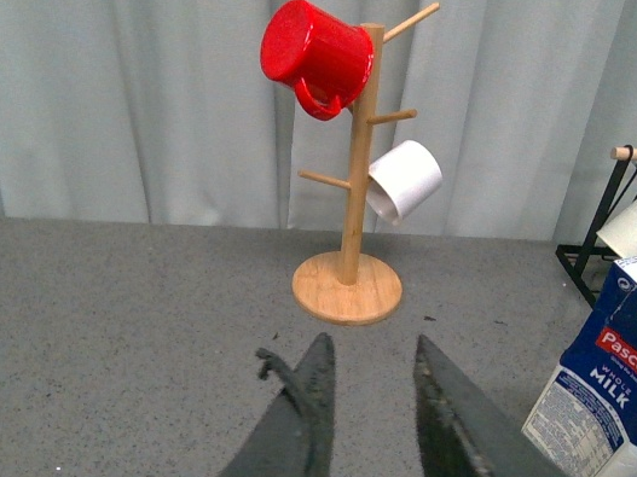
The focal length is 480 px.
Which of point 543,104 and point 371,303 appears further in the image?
point 543,104

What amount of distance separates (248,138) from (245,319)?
0.242 metres

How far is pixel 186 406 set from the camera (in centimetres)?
42.2

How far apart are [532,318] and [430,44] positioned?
1.106 ft

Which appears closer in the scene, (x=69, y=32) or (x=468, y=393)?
(x=468, y=393)

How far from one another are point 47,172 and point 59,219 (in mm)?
72

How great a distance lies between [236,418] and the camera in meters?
0.415

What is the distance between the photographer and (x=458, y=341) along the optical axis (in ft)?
1.691

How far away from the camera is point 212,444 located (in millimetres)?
390

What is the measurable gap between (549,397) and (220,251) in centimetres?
43.3

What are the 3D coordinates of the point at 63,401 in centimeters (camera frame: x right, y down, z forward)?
(-22.6, 14.5, 42.0)

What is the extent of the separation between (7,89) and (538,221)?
0.728 m

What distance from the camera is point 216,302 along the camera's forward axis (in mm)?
550

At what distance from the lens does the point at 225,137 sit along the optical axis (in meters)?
0.631

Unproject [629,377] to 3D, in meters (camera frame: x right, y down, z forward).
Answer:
(0.177, 0.079, 0.268)

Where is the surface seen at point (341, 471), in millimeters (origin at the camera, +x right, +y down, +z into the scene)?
(18, 186, 375)

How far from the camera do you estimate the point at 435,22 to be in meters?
0.543

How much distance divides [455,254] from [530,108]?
0.690 feet

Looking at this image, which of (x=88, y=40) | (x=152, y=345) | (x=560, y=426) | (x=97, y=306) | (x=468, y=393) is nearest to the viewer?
(x=468, y=393)

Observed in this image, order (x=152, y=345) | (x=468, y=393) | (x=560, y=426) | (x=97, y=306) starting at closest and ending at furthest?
(x=468, y=393) → (x=560, y=426) → (x=152, y=345) → (x=97, y=306)

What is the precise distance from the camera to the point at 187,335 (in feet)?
1.648

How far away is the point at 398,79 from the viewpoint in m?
0.594

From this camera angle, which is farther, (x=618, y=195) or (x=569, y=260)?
(x=569, y=260)
